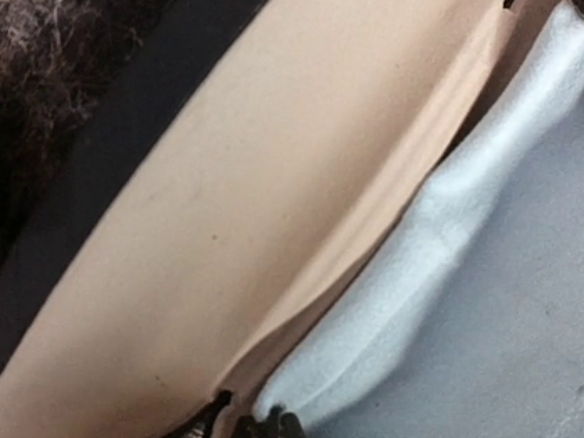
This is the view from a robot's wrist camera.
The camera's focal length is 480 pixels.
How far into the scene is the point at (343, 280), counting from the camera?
94 mm
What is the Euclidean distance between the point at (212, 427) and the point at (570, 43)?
112 mm
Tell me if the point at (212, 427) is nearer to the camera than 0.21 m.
yes
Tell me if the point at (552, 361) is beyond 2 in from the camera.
yes
